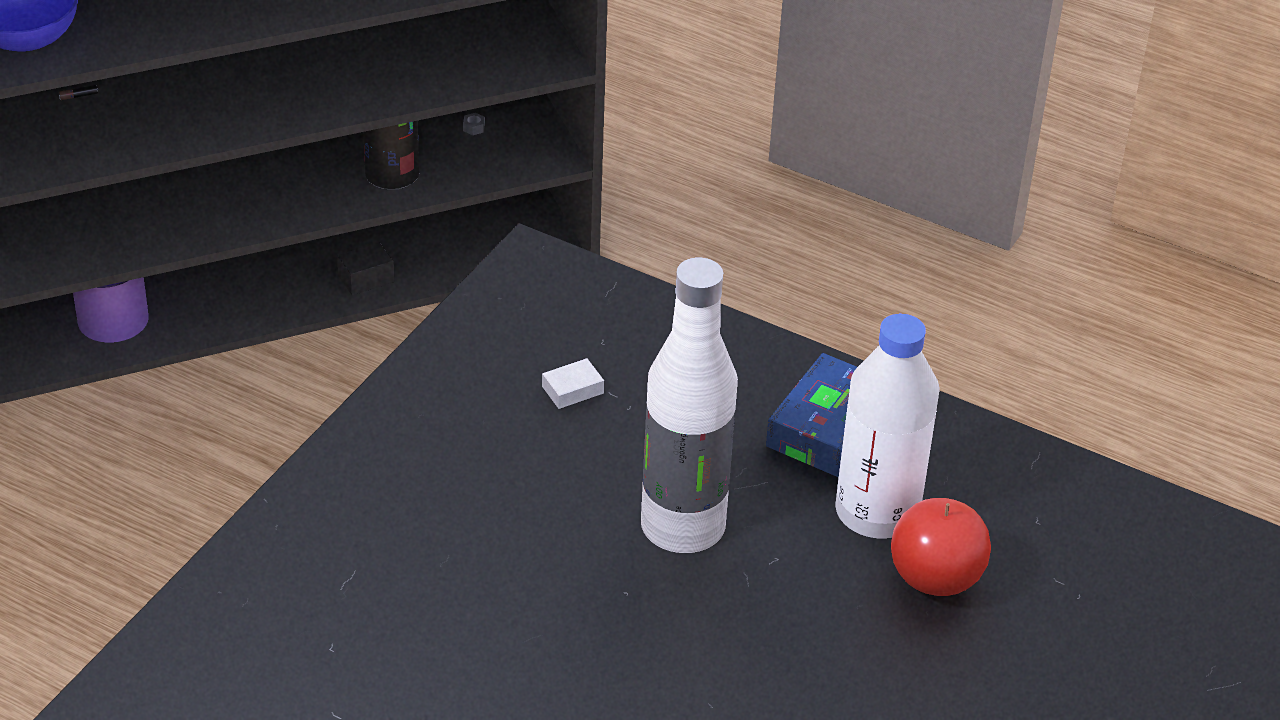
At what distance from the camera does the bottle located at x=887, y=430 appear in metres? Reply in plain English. 1.71 metres, roughly.
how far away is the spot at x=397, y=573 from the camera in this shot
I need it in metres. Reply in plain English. Close to 1.74 metres.
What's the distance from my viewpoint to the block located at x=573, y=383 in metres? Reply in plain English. 1.86 metres from the camera.
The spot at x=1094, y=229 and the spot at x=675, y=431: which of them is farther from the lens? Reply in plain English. Farther: the spot at x=1094, y=229
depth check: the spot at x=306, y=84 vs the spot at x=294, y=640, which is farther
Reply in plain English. The farther one is the spot at x=306, y=84.
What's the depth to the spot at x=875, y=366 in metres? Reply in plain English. Looks like 1.70 metres.
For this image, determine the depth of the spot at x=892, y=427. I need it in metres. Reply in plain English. Approximately 1.70 metres.
